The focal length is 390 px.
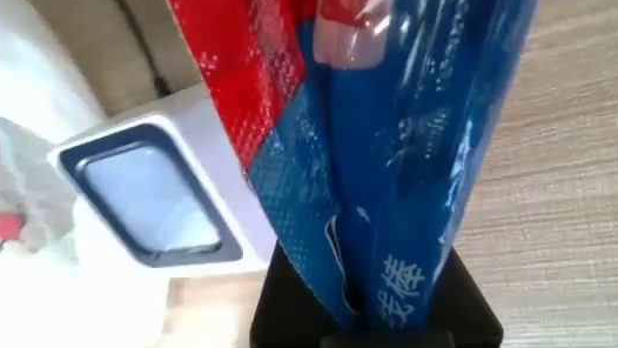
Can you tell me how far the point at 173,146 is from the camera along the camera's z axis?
7.28 inches

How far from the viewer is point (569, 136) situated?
0.179 metres

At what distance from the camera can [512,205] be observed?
20.1cm

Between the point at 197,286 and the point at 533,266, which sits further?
the point at 197,286

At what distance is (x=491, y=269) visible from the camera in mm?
220

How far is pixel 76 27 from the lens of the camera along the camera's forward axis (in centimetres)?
24.8

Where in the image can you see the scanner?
(155, 199)

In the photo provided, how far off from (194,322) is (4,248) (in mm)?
174

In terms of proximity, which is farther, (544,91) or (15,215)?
(15,215)

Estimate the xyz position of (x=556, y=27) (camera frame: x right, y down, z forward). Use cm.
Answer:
(10.8, -6.4, 16.3)

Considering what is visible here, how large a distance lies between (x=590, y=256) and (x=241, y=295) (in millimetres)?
226

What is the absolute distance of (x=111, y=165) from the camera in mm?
199

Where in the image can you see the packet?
[396, 134]

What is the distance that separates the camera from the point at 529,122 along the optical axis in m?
0.182

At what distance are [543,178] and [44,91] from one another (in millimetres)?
292

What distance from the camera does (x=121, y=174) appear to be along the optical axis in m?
0.199

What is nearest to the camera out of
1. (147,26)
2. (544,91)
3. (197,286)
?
(544,91)

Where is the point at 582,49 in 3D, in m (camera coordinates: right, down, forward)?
(0.119, -0.054, 0.164)

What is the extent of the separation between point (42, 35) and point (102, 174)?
115 millimetres
